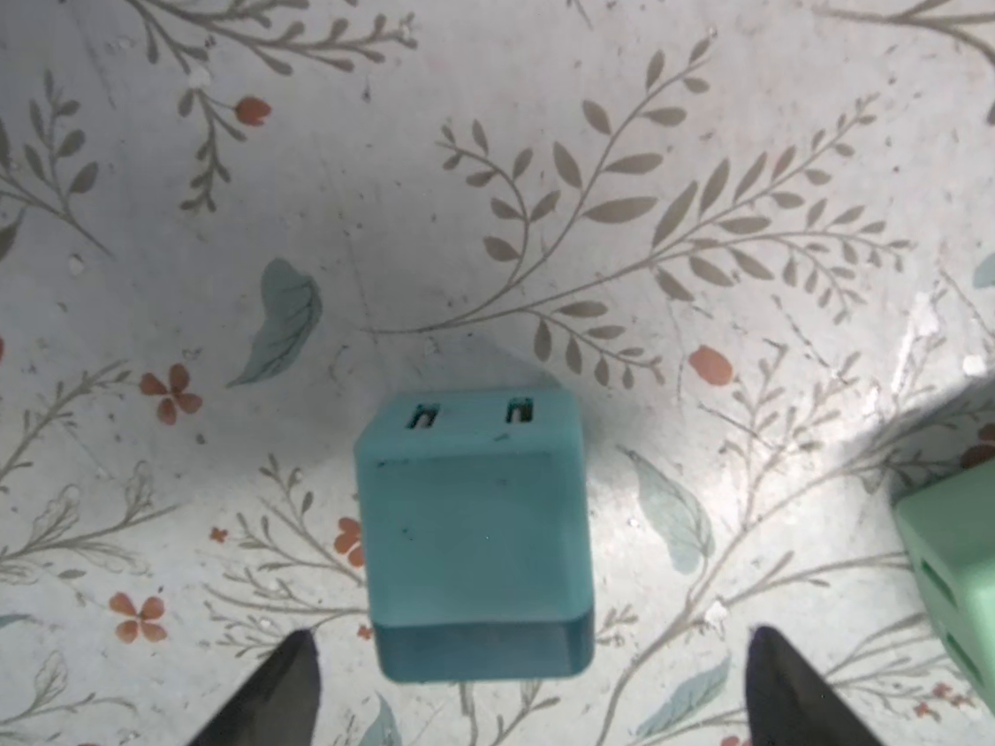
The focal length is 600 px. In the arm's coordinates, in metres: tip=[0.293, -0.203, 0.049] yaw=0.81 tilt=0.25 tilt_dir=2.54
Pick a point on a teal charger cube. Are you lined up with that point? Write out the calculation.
Teal charger cube: at (474, 528)
Going straight down, the gripper lands at: (528, 613)
Error right in the image ≈ -0.009 m
Error up in the image ≈ 0.015 m
Image right, in the arm's axes = (cos(yaw), sin(yaw)) = (cos(0.81), sin(0.81)) = (0.689, 0.724)
Image up, in the arm's axes = (-sin(yaw), cos(yaw)) = (-0.724, 0.689)
Move = error right × image right + error up × image up = -0.009 × (0.689, 0.724) + 0.015 × (-0.724, 0.689) = (-0.017, 0.004) m
Target = tip + move = (0.293, -0.203) + (-0.017, 0.004) = (0.276, -0.199) m
Distance to move = √((-0.017)² + 0.004²) = 0.017 m
Lined up (within 0.02 m)? 0.017 < 0.02, so yes
